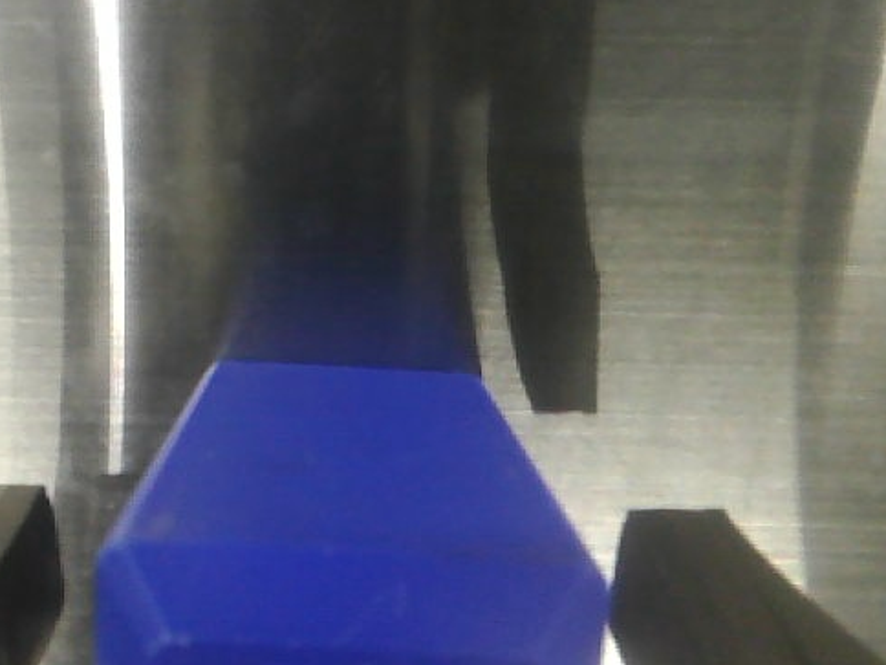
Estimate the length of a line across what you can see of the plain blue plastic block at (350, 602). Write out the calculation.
Real size: about 4.6 cm
Edges: (97, 601), (604, 604)
Size in the image = sqrt((604 - 97)^2 + (604 - 601)^2) = 507 px
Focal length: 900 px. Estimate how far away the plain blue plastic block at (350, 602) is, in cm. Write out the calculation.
Distance = focal length * real size / size in the image = 900 * 4.6 / 507 = 8.2 cm
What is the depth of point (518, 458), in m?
0.110
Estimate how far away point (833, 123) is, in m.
0.135
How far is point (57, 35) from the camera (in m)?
0.137
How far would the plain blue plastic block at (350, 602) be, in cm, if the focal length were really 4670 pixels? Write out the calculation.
Distance = focal length * real size / size in the image = 4670 * 4.6 / 507 = 42.4 cm
